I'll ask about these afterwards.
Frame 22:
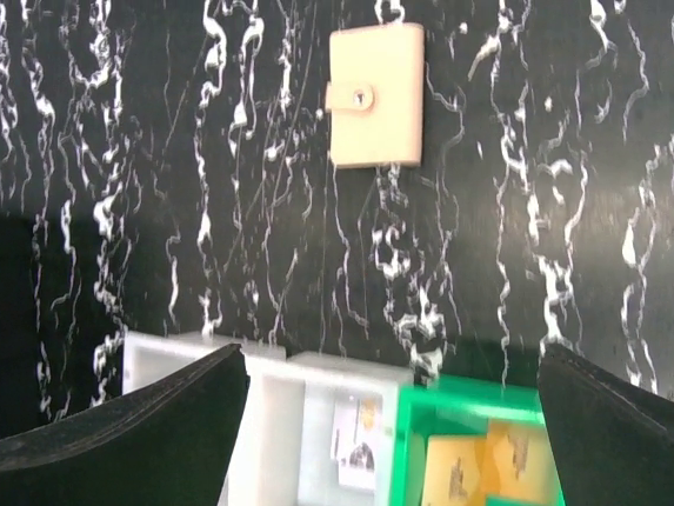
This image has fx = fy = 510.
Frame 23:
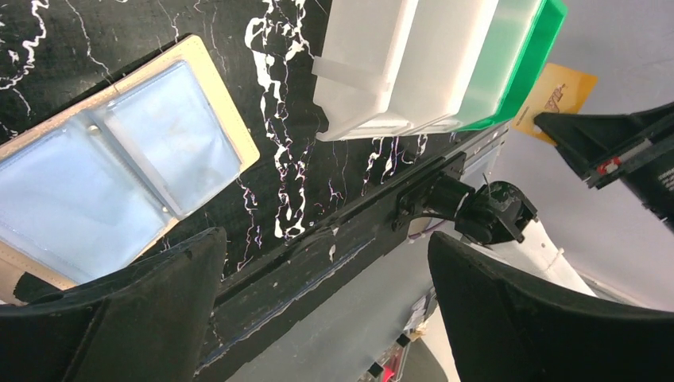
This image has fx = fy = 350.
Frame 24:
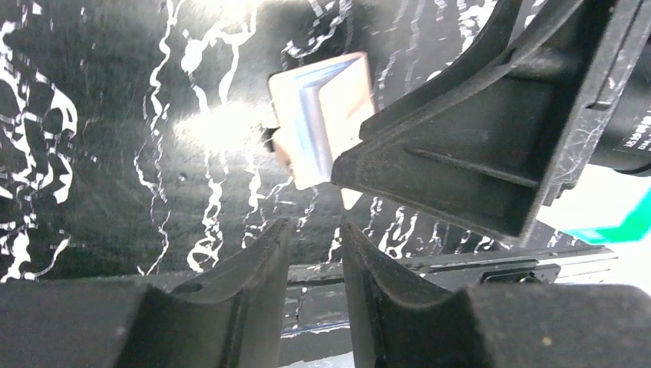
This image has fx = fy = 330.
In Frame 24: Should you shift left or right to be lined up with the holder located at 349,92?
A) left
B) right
B)

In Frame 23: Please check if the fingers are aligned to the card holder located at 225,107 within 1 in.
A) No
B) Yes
A)

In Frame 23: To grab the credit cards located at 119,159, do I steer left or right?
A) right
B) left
B)

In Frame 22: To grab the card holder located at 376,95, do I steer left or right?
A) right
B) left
B)

